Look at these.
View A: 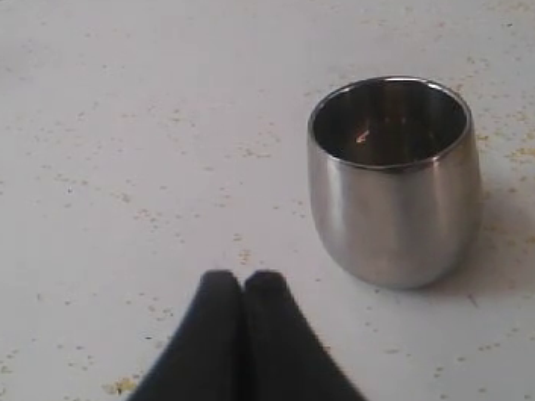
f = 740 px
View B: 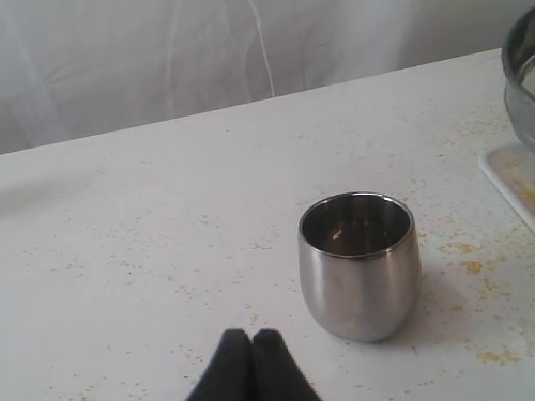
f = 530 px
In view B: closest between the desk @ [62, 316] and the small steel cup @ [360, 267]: The small steel cup
